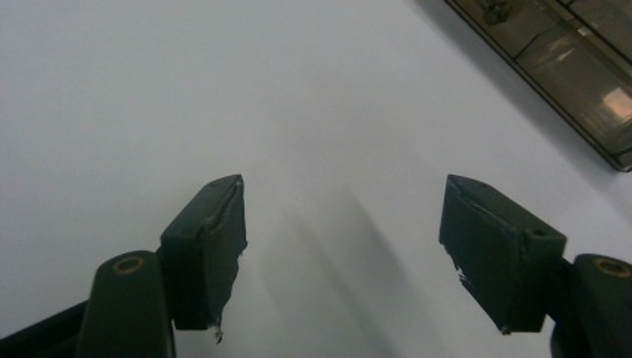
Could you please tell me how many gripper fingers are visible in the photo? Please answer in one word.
Two
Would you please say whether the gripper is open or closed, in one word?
Open
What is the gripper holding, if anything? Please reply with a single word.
Nothing
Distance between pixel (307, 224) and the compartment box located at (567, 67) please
16.4 centimetres.
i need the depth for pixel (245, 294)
11.9 centimetres.
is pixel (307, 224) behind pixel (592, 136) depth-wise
No.
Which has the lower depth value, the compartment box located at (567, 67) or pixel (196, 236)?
Pixel (196, 236).
